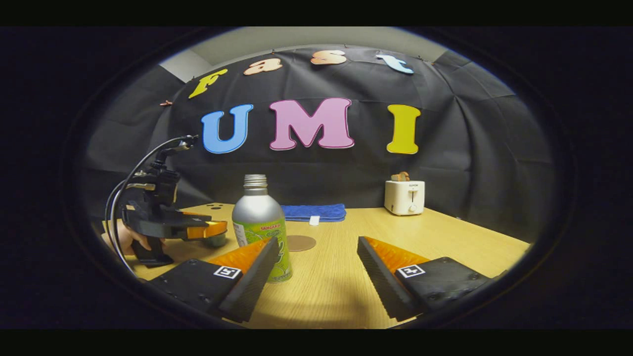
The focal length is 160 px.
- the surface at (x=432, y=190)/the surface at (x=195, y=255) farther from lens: the surface at (x=432, y=190)
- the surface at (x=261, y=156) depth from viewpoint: 670 millimetres
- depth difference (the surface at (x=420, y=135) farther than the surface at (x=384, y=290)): 515 millimetres
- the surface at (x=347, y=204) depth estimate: 703 millimetres
